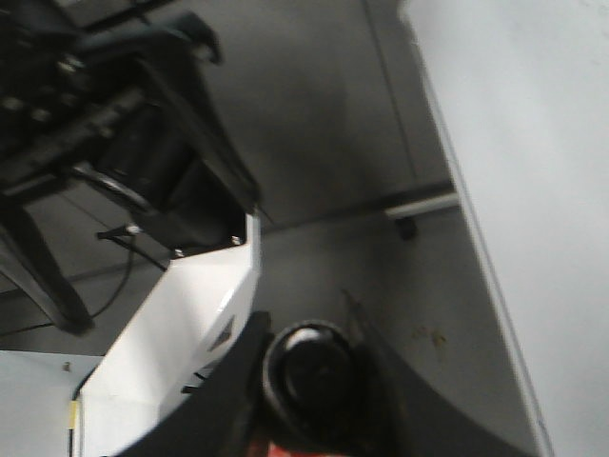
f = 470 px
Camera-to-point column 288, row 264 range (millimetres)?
1367 mm.
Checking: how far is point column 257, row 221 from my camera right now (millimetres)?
532 mm.
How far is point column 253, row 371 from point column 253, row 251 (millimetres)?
426 mm.
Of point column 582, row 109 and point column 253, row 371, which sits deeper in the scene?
Point column 582, row 109.
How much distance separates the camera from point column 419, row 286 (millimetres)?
1204 mm.
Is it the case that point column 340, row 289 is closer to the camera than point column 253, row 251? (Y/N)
N.
